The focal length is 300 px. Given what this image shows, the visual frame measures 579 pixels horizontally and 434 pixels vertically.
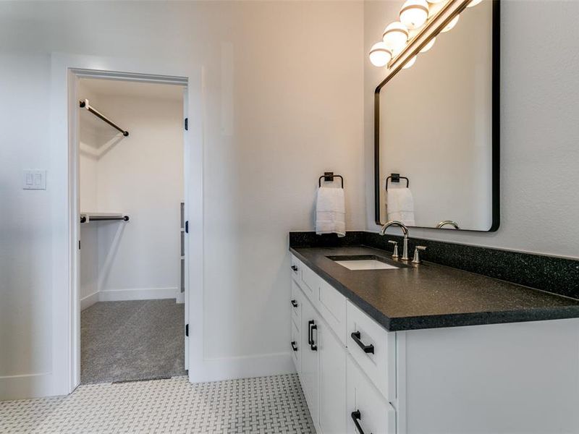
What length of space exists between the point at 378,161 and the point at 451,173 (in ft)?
2.22

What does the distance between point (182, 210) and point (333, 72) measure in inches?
94.0

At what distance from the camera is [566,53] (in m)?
0.78

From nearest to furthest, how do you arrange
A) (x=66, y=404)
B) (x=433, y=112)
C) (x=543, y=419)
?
(x=543, y=419) → (x=433, y=112) → (x=66, y=404)

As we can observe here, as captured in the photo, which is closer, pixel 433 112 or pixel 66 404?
pixel 433 112

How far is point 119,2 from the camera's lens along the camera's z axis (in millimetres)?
1827

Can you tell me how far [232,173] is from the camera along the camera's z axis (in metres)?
1.91

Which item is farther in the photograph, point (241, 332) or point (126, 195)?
point (126, 195)

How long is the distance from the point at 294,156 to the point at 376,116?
58 cm

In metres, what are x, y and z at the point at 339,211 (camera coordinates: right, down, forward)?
(0.32, -0.03, 1.90)

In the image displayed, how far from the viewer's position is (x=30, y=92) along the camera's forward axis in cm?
176

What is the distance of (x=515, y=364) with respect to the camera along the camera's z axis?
696mm

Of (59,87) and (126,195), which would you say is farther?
(126,195)

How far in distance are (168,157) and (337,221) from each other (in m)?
2.52

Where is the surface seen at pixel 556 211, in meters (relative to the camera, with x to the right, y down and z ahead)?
(0.75, -0.02, 0.81)

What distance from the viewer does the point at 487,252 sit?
3.35ft

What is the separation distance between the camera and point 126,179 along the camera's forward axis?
353 centimetres

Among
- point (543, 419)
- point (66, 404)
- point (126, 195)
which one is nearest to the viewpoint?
point (543, 419)

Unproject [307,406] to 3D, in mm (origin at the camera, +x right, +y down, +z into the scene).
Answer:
(99, 978, 1542)

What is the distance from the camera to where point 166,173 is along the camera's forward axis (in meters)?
3.59

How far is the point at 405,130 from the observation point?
5.22ft

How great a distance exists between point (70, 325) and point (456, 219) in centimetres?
215

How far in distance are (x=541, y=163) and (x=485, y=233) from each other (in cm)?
30
